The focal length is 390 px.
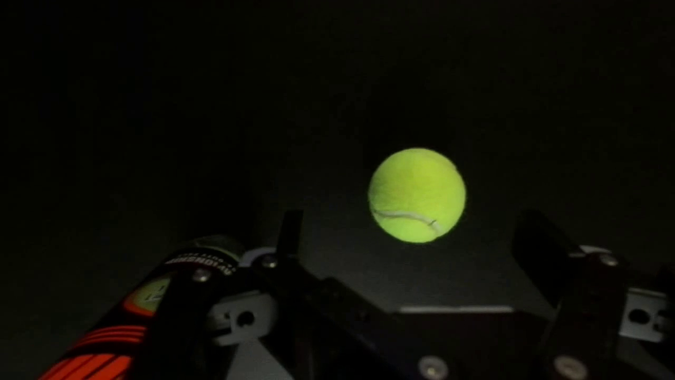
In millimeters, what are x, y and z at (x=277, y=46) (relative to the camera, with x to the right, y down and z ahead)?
(-47, -109, 291)

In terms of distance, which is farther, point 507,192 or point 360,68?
point 507,192

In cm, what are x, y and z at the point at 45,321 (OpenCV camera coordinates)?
(-25.0, 11.0, 32.9)

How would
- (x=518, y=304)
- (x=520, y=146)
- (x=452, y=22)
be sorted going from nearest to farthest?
(x=518, y=304) → (x=452, y=22) → (x=520, y=146)

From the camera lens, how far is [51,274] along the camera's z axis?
0.320 m

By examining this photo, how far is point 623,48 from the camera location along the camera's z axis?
300 mm

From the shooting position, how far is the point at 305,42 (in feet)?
0.956

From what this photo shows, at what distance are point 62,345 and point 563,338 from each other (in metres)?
0.393

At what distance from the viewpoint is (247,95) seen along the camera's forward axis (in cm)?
29.8

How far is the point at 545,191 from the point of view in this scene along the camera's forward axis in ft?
1.054

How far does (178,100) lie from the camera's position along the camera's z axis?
29.7cm

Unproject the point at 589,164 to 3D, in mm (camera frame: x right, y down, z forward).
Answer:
(205, -22, 318)

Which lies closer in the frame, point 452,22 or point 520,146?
point 452,22

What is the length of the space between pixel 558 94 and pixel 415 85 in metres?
0.114

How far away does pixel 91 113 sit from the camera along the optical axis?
296mm

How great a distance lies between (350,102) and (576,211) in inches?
8.28

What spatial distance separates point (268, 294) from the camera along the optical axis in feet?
0.349

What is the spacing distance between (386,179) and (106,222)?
0.229 m

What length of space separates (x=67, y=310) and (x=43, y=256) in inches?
1.98

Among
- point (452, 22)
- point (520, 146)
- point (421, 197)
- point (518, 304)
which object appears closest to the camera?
point (518, 304)

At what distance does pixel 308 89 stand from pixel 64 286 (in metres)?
0.260

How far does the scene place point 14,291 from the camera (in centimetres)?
32.2

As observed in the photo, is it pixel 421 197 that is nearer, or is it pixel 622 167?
pixel 421 197
